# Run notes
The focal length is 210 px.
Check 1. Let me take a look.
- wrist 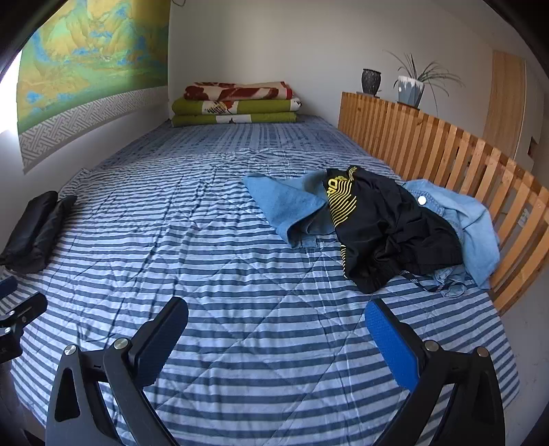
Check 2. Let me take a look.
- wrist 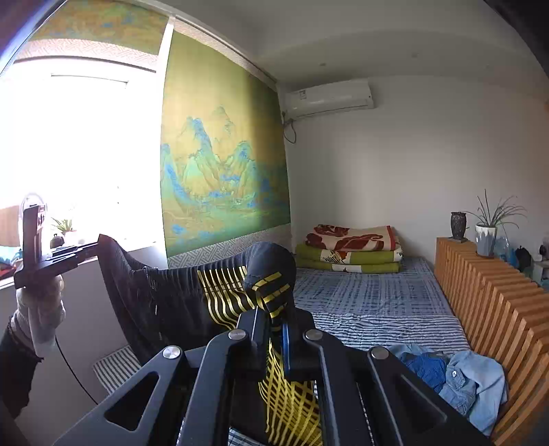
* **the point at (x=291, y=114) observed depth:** 195.7 centimeters.
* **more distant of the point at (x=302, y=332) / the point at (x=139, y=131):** The point at (x=139, y=131).
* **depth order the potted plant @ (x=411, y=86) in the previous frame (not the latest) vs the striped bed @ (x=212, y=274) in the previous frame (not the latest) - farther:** The potted plant.
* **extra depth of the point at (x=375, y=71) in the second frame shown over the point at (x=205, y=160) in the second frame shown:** 27.0 centimeters.
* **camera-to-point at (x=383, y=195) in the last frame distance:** 178.1 centimeters.
